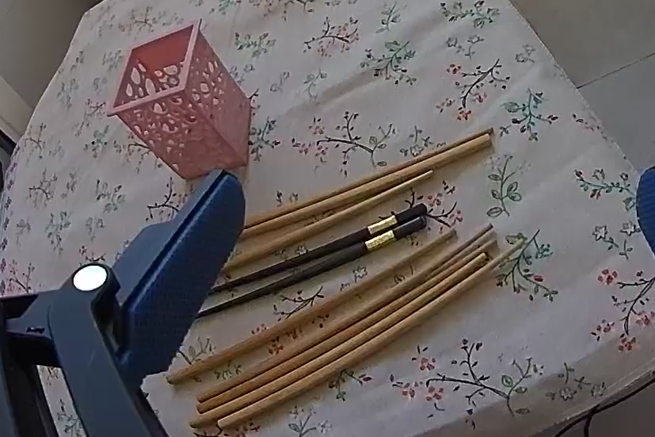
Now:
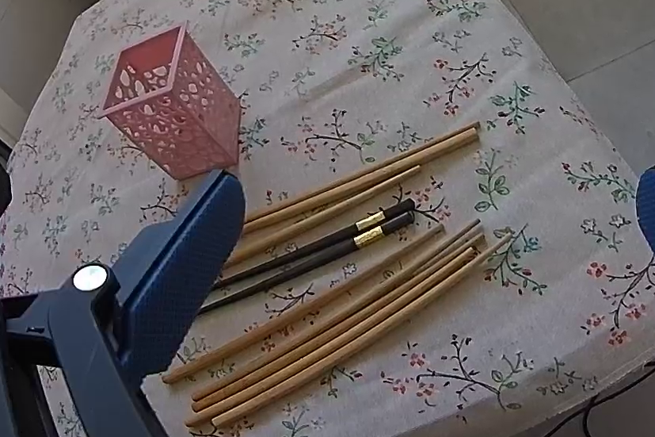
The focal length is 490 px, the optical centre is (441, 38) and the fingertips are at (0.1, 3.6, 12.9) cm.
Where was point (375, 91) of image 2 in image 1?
[387, 95]
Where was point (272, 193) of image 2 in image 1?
[282, 194]
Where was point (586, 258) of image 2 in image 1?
[597, 265]
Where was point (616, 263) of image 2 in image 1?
[627, 270]
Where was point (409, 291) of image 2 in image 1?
[420, 295]
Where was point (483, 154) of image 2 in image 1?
[496, 160]
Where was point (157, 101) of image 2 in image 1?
[167, 100]
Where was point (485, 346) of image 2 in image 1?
[495, 352]
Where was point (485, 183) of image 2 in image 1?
[497, 189]
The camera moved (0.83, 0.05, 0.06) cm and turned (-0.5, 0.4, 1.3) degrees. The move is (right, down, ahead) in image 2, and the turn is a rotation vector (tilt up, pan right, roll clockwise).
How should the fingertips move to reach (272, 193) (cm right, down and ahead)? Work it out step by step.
Match in image 1: (282, 194)
Lens distortion: too large to triangulate
Depth by eye ≈ 34.3 cm
Right of the camera ≈ -12.9 cm
Down from the camera ≈ 11.7 cm
From the fingertips = (right, down, depth) − fingertips = (-12.9, 11.7, 34.3) − (0.1, 3.6, 12.9) = (-13.0, 8.1, 21.4) cm
Would closing now pinch that exact spot? no
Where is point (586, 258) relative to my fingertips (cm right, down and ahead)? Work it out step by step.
Match in image 1: (597, 265)
Lens distortion: too large to triangulate
Depth by eye ≈ 26.4 cm
Right of the camera ≈ 8.7 cm
Down from the camera ≈ 13.2 cm
From the fingertips = (right, down, depth) − fingertips = (8.7, 13.2, 26.4) − (0.1, 3.6, 12.9) = (8.6, 9.6, 13.5) cm
Would closing now pinch that exact spot? no
